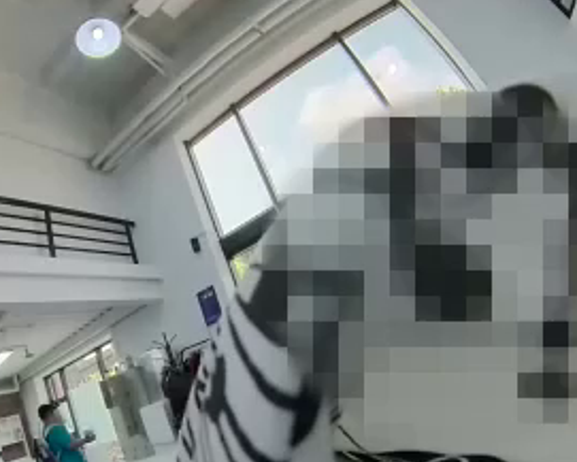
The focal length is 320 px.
Now find how far the point at (3, 96) is from the point at (18, 243). Answer in centimetres. Answer in JSON.
=> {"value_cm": 228}
Estimate, in the real 3D scene, the distance from the point at (184, 99) to the point at (256, 64). Answer in centimetres. Answer in JSON.
=> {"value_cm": 107}
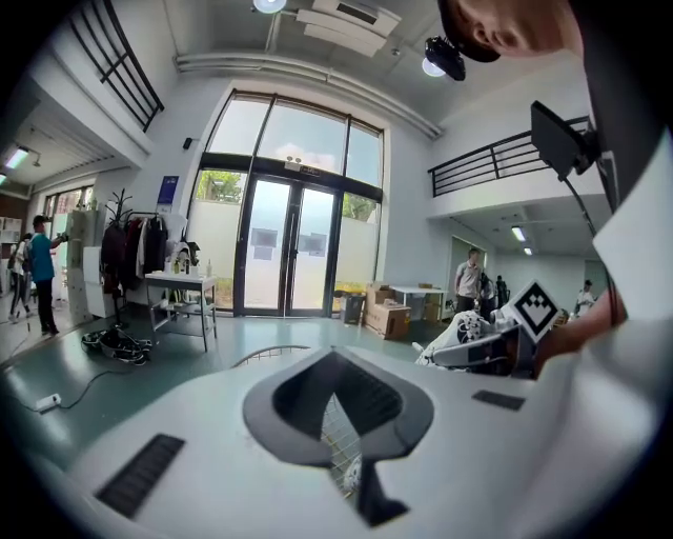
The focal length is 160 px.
Now find how far the point at (249, 241) is from the point at (441, 200). Answer in centimetres. Answer in JSON.
=> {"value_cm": 389}
Estimate, in the real 3D scene, the distance from the point at (264, 182) to the point at (191, 317). Answer in centimetres. Answer in JSON.
=> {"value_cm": 249}
